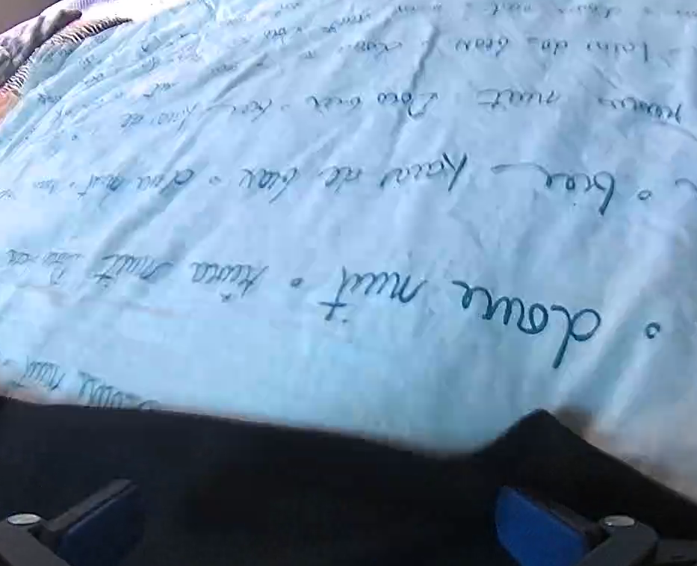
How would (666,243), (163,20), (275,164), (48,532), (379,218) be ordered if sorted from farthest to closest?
(163,20) > (275,164) > (379,218) > (666,243) > (48,532)

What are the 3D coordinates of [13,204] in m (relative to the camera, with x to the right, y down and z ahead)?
(-0.298, -0.081, 0.434)

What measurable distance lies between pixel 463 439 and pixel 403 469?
2.0cm

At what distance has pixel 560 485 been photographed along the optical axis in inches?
5.27

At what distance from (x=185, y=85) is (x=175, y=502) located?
39.4 centimetres

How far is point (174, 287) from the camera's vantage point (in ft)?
0.835

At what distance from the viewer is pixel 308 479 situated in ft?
0.514

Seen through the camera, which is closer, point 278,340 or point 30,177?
point 278,340

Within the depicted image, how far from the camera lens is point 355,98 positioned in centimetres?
32.5

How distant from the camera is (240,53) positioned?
18.38 inches

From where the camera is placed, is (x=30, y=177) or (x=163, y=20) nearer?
(x=30, y=177)

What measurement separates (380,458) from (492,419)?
1.37 inches

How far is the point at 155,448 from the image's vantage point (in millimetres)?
181

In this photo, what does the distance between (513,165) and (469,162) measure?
0.068ft

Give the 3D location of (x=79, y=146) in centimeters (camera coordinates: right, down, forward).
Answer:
(-24.2, -13.2, 45.8)

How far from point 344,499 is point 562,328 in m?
0.087

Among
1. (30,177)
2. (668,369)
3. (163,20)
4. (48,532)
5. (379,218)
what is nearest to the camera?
(48,532)

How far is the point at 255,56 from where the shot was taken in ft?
1.457

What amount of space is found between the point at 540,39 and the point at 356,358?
0.810 feet

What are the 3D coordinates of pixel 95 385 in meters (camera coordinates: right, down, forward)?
(-0.112, 0.043, 0.227)

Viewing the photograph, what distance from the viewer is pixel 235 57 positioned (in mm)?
464

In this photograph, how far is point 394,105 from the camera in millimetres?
303

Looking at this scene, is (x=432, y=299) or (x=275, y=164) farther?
(x=275, y=164)
